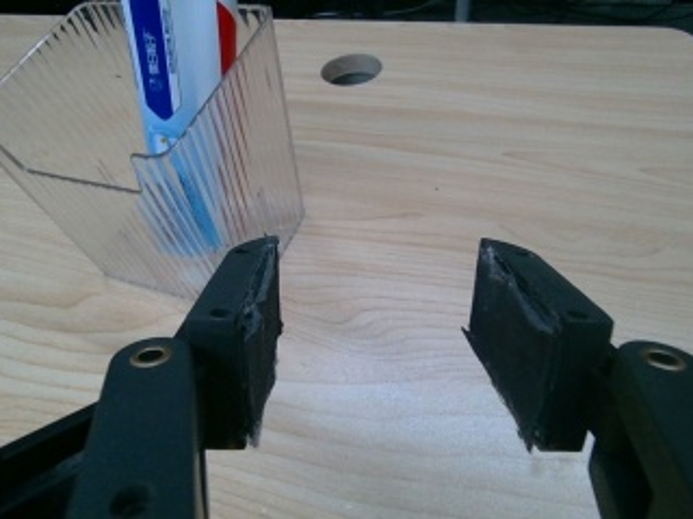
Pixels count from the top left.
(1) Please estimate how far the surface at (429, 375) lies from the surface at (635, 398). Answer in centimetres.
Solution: 14.9
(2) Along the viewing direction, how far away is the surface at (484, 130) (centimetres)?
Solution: 31.1
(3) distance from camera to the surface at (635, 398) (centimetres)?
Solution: 6.2
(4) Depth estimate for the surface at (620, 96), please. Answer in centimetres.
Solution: 31.7
